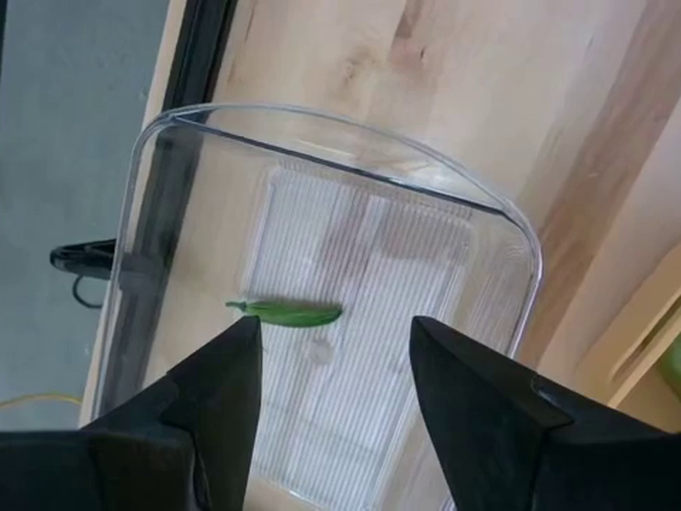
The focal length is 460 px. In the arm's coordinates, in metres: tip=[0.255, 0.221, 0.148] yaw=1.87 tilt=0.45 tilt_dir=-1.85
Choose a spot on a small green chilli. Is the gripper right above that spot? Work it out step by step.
Small green chilli: pixel (288, 312)
Spot straight below the gripper: (419, 266)
Error right in the picture ≈ -0.076 m
Error up in the picture ≈ -0.031 m
Picture right, in the arm's axes = (cos(yaw), sin(yaw)) = (cos(1.87), sin(1.87)) = (-0.295, 0.956)
Picture up, in the arm's axes = (-sin(yaw), cos(yaw)) = (-0.956, -0.295)
Move = error right · picture right + error up · picture up = -0.076 · (-0.295, 0.956) + (-0.031) · (-0.956, -0.295) = (0.052, -0.064) m
New position = tip + move = (0.255, 0.221) + (0.052, -0.064) = (0.307, 0.157) m
Distance to move = √(0.052² + (-0.064)²) = 0.082 m
Lined up (within 0.02 m)? 0.082 ≥ 0.02, so no
